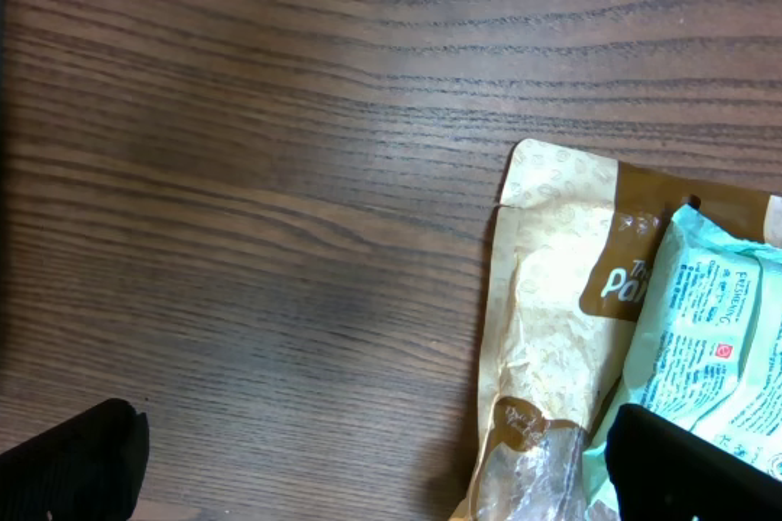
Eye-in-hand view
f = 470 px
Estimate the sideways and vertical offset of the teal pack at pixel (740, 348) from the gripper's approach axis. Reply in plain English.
Shift 141 millimetres right and 33 millimetres down.
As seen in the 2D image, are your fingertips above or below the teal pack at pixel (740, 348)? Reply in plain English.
In the 2D image, the fingertips are below the teal pack at pixel (740, 348).
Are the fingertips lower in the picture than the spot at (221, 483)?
No.
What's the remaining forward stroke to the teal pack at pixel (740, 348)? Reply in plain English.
Around 71 millimetres to go.
